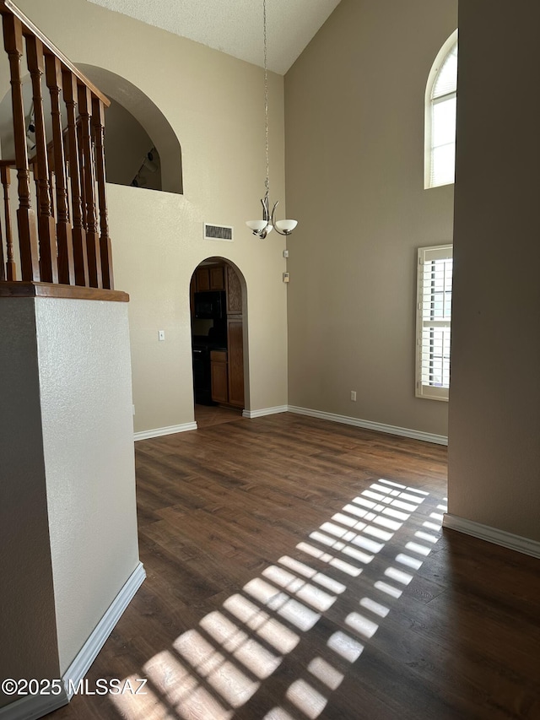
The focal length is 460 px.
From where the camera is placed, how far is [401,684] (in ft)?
5.68

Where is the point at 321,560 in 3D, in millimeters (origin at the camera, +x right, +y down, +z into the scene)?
(296, 1146, 2627)

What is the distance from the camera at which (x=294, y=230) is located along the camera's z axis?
6305 mm

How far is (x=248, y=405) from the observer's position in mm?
6383

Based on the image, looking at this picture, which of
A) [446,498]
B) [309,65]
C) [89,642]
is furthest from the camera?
[309,65]

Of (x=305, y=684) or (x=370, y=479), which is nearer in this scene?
(x=305, y=684)

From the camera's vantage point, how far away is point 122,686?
5.78 ft

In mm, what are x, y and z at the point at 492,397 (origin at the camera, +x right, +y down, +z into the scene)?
(1328, 222, 2750)

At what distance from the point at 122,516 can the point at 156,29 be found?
5.23 m

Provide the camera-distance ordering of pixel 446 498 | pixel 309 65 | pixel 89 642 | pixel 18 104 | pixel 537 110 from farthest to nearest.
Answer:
1. pixel 309 65
2. pixel 446 498
3. pixel 537 110
4. pixel 89 642
5. pixel 18 104

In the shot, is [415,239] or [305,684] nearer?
[305,684]

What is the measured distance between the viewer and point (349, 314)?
18.5 ft

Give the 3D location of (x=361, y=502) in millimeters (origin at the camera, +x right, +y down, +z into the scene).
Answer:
(680, 1060, 3422)

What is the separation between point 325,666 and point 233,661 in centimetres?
37

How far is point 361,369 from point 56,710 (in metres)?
4.50

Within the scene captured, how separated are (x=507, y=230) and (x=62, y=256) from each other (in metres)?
2.35

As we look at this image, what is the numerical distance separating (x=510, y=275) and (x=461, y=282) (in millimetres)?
281

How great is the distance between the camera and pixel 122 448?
231 centimetres

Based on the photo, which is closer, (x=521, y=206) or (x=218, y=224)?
(x=521, y=206)

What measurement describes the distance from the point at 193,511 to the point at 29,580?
1.74 meters

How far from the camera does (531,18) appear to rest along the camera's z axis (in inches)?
97.0

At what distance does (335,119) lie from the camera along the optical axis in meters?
5.62

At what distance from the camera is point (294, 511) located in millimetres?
3271
